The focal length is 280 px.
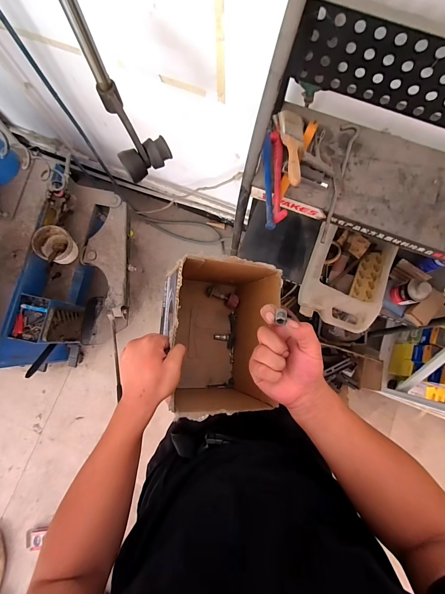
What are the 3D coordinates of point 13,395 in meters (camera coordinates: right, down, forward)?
(-0.982, 0.462, 1.315)

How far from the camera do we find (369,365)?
1.19 metres

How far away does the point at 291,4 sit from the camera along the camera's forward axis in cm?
39.8

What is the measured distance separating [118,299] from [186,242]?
518 millimetres

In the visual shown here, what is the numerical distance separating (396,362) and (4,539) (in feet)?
6.00

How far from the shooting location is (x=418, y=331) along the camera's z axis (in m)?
1.13

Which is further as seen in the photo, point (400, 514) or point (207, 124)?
point (207, 124)

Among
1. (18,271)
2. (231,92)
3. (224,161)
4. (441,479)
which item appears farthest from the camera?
(441,479)

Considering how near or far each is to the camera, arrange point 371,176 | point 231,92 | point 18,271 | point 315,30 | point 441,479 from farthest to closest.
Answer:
point 441,479 > point 18,271 > point 231,92 > point 371,176 > point 315,30

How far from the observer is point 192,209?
145.0 cm

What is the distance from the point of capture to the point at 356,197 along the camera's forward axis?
0.57 meters

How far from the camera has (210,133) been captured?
109.8cm

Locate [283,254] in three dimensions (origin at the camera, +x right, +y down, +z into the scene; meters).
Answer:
(0.206, -0.142, 0.937)

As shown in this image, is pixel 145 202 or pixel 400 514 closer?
pixel 400 514

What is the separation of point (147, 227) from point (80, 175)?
44.1cm

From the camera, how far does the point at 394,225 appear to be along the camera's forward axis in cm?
56.2

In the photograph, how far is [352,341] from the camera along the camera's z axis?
1171mm

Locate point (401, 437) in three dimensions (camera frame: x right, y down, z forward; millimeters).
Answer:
(844, 660, 1314)

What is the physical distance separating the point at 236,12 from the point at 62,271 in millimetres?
951

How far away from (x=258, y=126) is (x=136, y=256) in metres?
1.06

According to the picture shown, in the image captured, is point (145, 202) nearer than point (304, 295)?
No

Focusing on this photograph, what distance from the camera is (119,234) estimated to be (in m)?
1.12

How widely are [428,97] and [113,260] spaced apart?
101.8 cm
